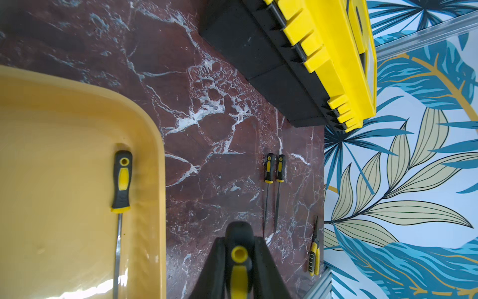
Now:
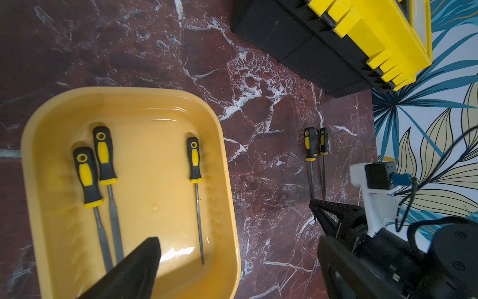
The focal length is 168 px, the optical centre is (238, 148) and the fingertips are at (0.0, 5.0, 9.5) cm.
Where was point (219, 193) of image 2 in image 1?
[149, 228]
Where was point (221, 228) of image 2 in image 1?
[146, 277]
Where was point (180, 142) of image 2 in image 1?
[107, 155]
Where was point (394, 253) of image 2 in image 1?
out of view
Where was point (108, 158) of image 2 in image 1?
out of view
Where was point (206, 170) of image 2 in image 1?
[137, 196]
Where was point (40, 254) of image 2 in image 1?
out of view
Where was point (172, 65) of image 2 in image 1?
[110, 52]
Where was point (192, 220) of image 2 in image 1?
[107, 265]
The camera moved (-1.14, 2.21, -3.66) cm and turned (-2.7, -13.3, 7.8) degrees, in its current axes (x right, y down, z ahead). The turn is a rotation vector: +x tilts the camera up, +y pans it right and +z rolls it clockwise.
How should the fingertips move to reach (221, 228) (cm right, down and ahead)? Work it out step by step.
In image 1: (146, 277)
Lens distortion: small
With the camera's turn undone = (146, 277) rotated by (2.7, 13.3, -7.8) degrees = (209, 263)
Disparity in y = 263 - 228 = 35 px
Pixels from centre = 263 - 148 = 115 px
Depth = (focal length * move down - pixels from centre * move ahead) / disparity = (168 * 2.21 - 115 * (-3.66)) / 35 = (371.28 - (-420.9)) / 35 = 792.18 / 35 = 22.6 cm
Right of the camera: about -2.3 cm
Down from the camera: about 10.1 cm
Offset = (right, down, depth) - fingertips = (-2.3, 10.1, 22.6) - (0.0, 5.0, 9.5) = (-2.3, 5.1, 13.1) cm
If I closed now, would that point be between the fingertips? no
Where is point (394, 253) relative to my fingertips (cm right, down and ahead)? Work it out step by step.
In image 1: out of view, so can't triangulate
Depth: about 20.9 cm
Right of the camera: about 19.6 cm
Down from the camera: about 12.2 cm
Offset = (right, down, depth) - fingertips = (19.6, 12.2, 20.9) - (0.0, 5.0, 9.5) = (19.6, 7.2, 11.4) cm
If I closed now, would that point be between the fingertips? no
